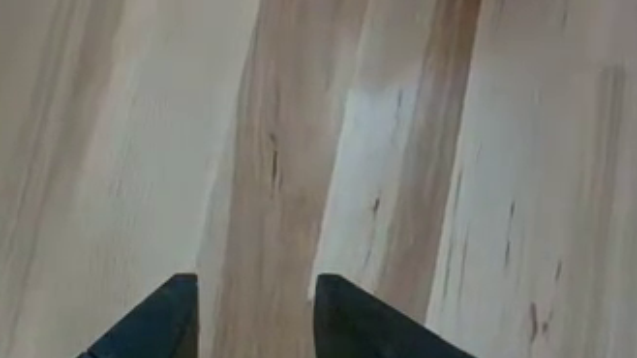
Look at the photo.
**Find the depth of point (x=409, y=271). [inches] Leave out the unit.**
9.5

**Find the distance between point (x=84, y=223) and the camera. [inches] Leave out the unit.**
9.4

**How far away from the viewer does point (x=146, y=229) sit, in inches? Leave out the unit.**
9.4

**Check whether the distance from the camera to point (x=291, y=318) exceeds 4 in. True or false?**
true

**Let me know the depth of point (x=428, y=227). [inches] Leave out the unit.**
9.7

**How far back from the lens is point (x=103, y=84), in inches? Leave out the unit.**
9.9

